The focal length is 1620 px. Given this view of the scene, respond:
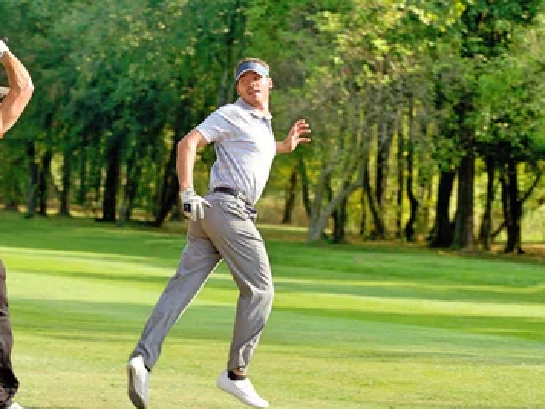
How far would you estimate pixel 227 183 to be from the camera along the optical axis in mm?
10747

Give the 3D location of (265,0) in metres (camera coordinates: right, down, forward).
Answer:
(-0.22, -6.51, 51.95)

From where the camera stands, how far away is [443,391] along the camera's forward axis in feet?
42.5

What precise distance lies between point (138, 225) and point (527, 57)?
29011 mm

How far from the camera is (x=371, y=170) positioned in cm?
7347

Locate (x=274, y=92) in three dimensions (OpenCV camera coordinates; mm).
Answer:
(70, -3474, 50484)

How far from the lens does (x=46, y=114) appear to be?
218 ft

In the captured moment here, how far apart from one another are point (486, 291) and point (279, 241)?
22.4m

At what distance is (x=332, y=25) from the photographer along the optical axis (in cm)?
4548

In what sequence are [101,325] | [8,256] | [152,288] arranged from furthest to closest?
[8,256] > [152,288] > [101,325]

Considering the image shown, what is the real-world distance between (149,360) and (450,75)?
1495 inches

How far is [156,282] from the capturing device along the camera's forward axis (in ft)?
98.0

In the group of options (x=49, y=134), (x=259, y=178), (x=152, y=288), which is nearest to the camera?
(x=259, y=178)

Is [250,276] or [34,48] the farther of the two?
[34,48]

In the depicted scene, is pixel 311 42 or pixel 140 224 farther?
pixel 140 224

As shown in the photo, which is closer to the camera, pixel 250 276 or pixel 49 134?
pixel 250 276

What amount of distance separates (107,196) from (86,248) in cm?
2611

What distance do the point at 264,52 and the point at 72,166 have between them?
76.0 feet

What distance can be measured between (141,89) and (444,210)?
12.5 m

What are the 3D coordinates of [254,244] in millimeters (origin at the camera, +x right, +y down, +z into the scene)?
(-117, 264, 10760)

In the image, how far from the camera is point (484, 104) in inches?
1849

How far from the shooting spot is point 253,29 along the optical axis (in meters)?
53.9

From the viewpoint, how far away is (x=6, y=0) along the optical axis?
6392 cm
